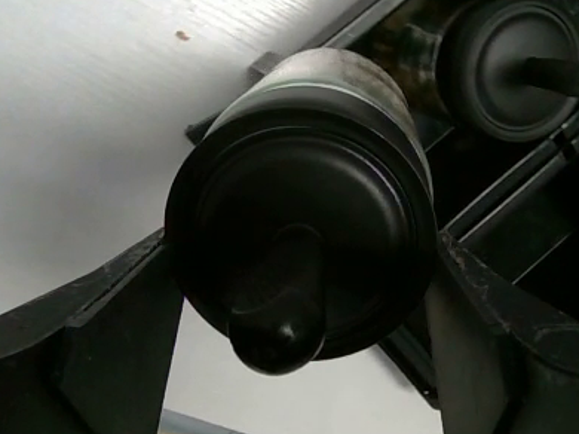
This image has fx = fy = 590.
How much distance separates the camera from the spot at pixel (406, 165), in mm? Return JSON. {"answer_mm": 124}
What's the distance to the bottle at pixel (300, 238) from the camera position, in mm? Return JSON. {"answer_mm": 119}
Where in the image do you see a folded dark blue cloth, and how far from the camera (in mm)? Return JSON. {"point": null, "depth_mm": null}
